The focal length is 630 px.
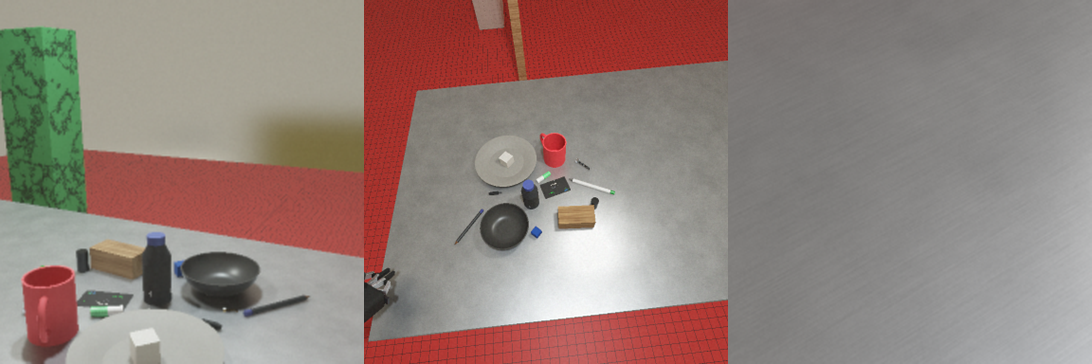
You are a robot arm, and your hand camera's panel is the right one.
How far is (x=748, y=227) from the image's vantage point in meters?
0.18

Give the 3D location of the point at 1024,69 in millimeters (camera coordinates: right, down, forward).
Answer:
(39, -38, 214)

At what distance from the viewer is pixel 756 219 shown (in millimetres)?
181

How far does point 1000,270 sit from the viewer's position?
0.17 meters

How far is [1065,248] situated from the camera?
172 mm

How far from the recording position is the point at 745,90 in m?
0.21

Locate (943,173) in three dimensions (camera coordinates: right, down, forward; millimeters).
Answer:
(10, -3, 189)

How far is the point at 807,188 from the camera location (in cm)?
18.7

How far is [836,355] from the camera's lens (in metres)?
0.16

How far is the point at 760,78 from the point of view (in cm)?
21.6

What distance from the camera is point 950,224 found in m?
0.18
